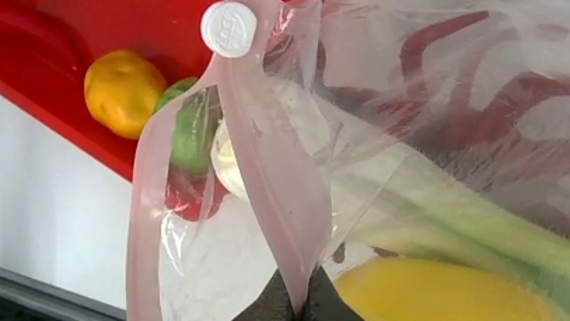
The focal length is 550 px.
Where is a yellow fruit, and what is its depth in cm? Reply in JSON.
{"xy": [125, 87], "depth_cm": 46.2}
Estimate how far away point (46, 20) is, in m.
0.567
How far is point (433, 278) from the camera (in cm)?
27.9
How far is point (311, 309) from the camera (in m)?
0.111
